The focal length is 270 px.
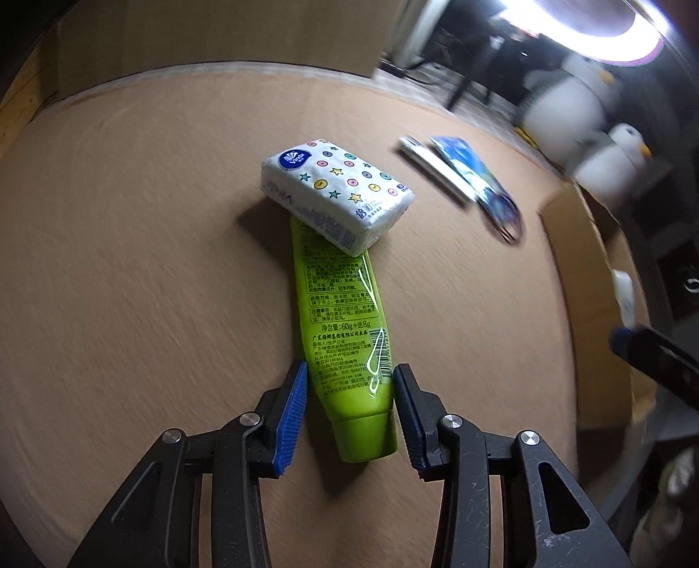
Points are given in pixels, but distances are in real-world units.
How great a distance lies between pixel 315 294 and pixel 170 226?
0.101 meters

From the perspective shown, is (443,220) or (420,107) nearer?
(443,220)

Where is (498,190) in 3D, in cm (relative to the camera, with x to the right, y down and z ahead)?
(14.8, -10.7, 22.5)

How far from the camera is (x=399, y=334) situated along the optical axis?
0.148 metres

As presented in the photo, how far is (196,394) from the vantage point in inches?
4.25

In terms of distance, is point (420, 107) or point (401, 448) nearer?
point (401, 448)

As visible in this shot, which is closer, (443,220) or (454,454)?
(454,454)

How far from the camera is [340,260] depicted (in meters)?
0.133

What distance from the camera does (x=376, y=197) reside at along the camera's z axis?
0.124 metres

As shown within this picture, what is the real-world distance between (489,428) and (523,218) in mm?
215

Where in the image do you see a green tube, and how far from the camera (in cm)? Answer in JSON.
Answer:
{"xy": [345, 332], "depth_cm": 11.9}

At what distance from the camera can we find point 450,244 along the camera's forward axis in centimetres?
18.5

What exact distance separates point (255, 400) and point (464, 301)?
0.141 meters

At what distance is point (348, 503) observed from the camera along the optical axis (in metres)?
0.107

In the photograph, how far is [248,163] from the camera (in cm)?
16.3

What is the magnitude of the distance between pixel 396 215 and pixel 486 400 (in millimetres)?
126

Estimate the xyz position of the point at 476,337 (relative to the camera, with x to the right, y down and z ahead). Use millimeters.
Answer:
(83, 26, 162)

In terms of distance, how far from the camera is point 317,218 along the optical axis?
128mm

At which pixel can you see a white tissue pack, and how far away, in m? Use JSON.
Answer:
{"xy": [337, 195], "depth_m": 0.121}
